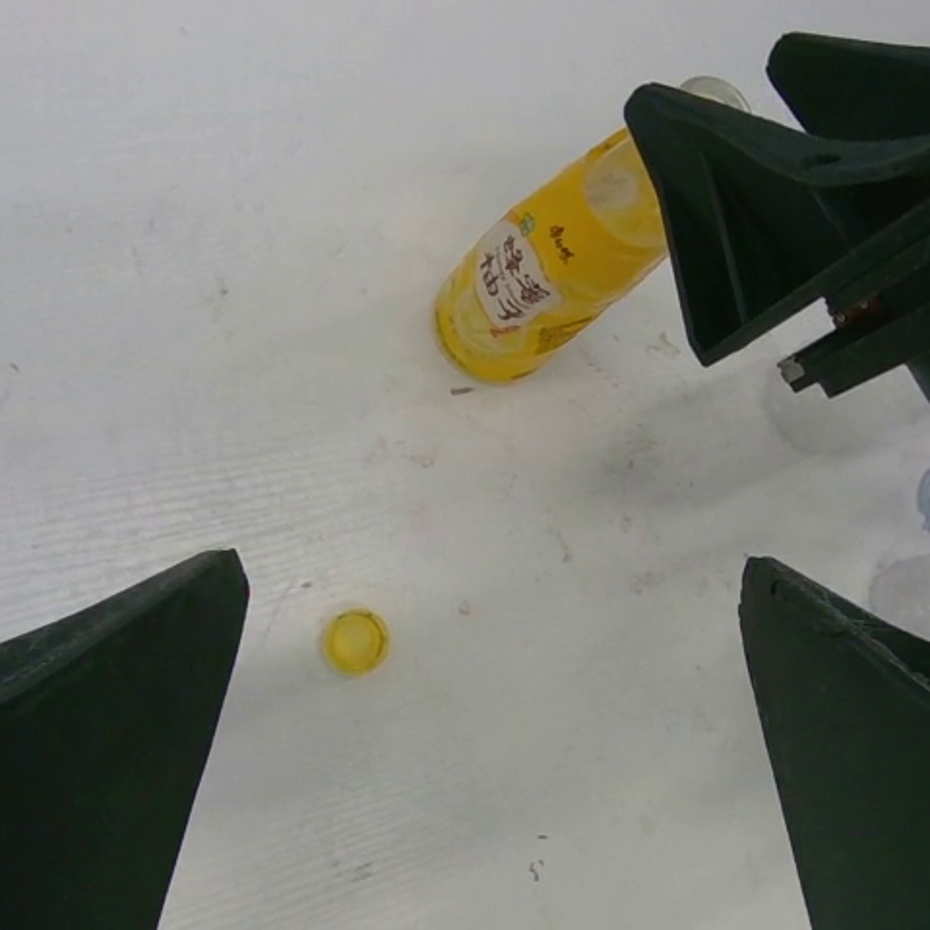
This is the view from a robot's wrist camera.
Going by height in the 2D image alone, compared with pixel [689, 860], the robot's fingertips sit higher.
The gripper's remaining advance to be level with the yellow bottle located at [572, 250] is 16.7 centimeters.
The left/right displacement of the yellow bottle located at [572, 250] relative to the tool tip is 2.2 centimeters right.
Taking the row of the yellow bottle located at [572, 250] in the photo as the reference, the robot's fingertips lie below it.
